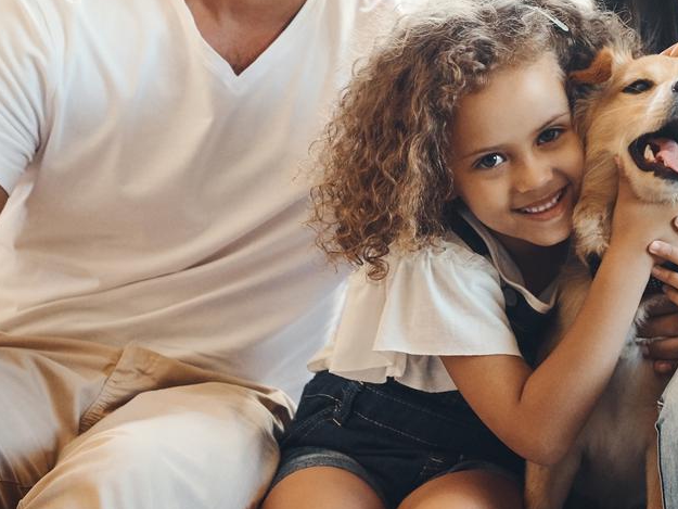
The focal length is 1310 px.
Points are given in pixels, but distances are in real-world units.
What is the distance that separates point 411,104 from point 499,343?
0.27 metres

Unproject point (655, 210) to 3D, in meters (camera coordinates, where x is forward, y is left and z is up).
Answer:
(1.34, -0.33, 0.05)

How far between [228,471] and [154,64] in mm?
533

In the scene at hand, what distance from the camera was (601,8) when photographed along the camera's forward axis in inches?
65.9

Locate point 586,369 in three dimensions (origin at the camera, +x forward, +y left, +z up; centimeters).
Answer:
(131, -25, -11)

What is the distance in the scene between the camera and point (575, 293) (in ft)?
4.69

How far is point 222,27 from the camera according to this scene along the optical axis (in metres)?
1.68

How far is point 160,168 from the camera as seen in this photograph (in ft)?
5.40

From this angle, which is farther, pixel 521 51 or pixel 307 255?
pixel 307 255

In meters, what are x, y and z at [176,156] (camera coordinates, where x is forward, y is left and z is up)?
(1.64, 0.20, 0.12)

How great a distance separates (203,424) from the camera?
1.44m

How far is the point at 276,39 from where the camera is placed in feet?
5.48

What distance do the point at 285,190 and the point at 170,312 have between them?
8.0 inches

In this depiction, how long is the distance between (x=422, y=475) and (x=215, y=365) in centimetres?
32

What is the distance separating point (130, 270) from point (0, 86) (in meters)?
0.28

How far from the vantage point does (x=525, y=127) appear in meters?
1.38

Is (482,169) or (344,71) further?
(344,71)

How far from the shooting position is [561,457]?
1.36 meters

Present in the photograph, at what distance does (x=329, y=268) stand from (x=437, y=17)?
1.20 ft

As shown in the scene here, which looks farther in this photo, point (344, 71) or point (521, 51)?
point (344, 71)

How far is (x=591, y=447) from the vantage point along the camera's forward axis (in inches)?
57.6
